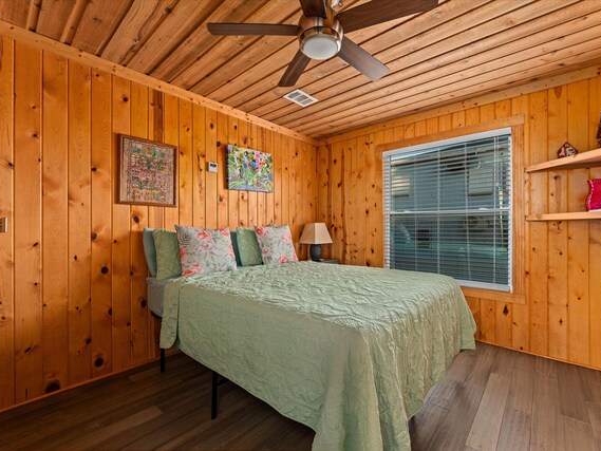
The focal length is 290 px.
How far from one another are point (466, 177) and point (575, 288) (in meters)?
1.32

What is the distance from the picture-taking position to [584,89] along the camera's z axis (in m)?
2.27

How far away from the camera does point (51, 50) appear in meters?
2.10

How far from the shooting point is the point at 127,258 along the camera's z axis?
2.47 metres

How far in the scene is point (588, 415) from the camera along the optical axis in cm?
169

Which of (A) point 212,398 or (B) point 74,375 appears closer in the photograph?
(A) point 212,398

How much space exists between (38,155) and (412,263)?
11.4 feet

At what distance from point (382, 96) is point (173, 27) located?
1.88 m

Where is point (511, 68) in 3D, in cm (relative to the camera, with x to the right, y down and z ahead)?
(171, -127, 229)

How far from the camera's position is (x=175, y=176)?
2734mm

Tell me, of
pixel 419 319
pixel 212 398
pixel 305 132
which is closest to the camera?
pixel 419 319

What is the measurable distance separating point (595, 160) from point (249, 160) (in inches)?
119

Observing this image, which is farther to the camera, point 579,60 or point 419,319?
point 579,60

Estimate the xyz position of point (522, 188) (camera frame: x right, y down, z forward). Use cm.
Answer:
(202, -34, 257)

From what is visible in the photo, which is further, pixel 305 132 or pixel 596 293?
pixel 305 132

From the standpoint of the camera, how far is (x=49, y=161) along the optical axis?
210 cm

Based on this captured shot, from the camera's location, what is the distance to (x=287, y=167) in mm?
3840

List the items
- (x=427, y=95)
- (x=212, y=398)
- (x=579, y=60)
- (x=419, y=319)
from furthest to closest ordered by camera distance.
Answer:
(x=427, y=95) → (x=579, y=60) → (x=212, y=398) → (x=419, y=319)

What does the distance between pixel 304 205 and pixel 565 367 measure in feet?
10.1

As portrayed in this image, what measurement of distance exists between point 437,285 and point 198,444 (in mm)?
1671

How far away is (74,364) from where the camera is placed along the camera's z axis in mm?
2204

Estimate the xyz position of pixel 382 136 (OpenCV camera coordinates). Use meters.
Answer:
(1.02, -1.09, 3.57)

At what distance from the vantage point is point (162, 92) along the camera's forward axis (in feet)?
8.75
